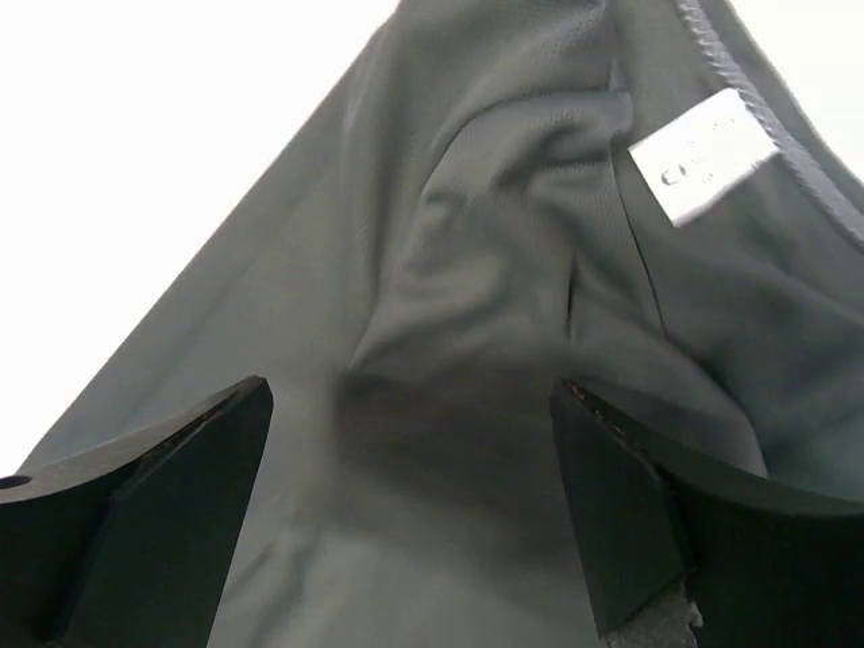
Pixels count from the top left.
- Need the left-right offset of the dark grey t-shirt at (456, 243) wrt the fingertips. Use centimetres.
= 1.4 to the right
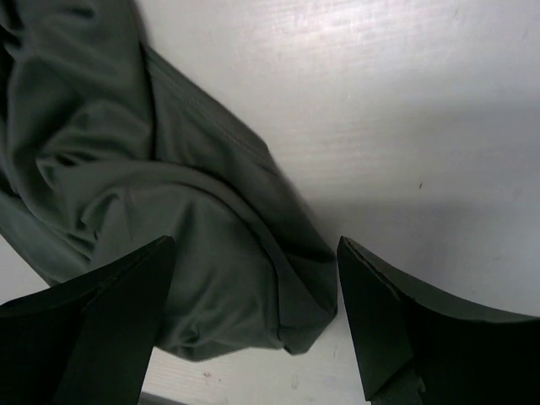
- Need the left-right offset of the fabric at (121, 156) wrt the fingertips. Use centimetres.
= 8.4 to the left
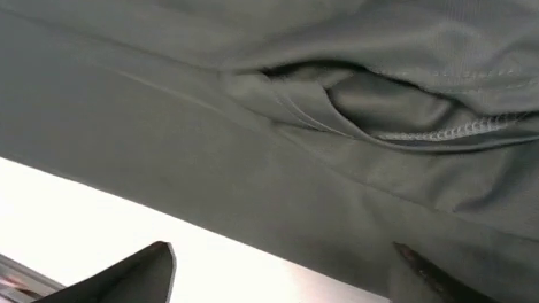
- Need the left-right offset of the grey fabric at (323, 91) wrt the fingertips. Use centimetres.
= 1.7 to the right
